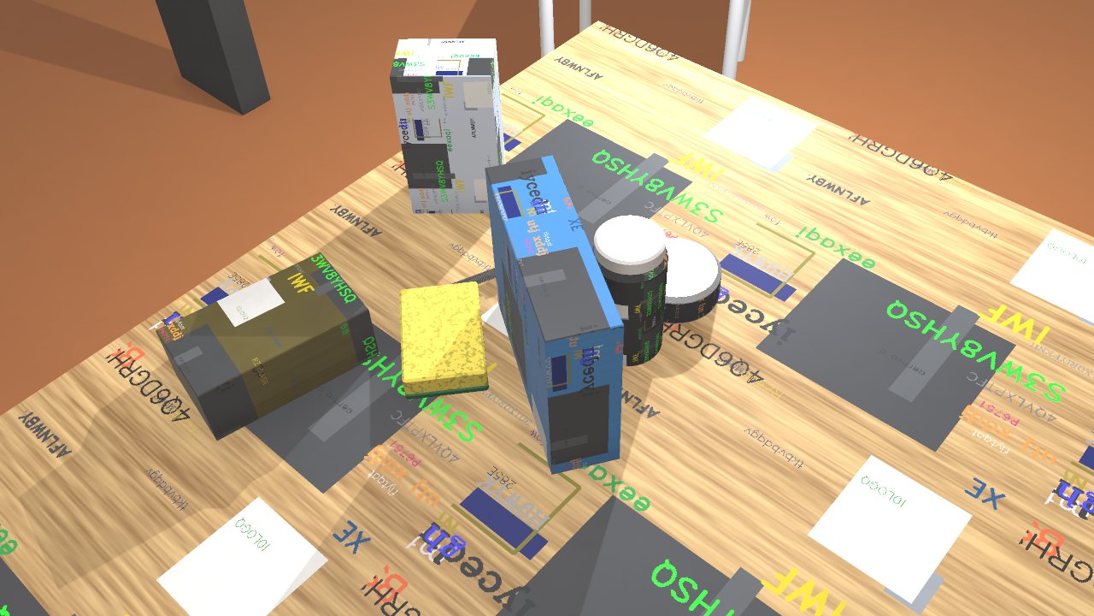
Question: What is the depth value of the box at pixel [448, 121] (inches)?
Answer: approx. 37.9 inches

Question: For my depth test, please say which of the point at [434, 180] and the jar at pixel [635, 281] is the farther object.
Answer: the point at [434, 180]

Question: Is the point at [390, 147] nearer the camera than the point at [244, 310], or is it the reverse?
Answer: the point at [244, 310]

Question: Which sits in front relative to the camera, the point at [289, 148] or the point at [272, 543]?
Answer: the point at [272, 543]

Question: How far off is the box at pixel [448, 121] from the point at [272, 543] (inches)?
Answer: approx. 16.3 inches

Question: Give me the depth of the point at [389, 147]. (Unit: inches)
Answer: approx. 90.4 inches

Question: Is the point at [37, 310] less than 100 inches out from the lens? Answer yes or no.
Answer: yes

